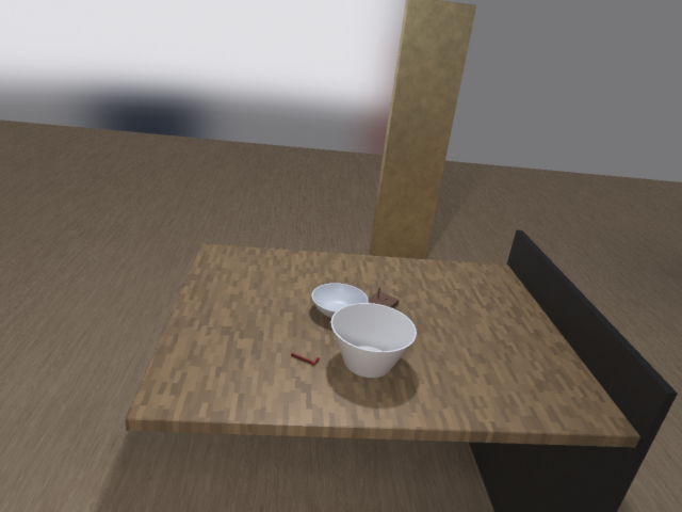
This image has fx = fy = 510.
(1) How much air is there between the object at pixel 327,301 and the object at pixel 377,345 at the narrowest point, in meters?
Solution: around 0.056 meters
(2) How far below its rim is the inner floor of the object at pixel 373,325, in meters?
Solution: around 0.090 meters
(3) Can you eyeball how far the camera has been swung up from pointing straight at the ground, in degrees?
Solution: around 64 degrees
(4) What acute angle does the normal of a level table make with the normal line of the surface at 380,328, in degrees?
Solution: around 68 degrees
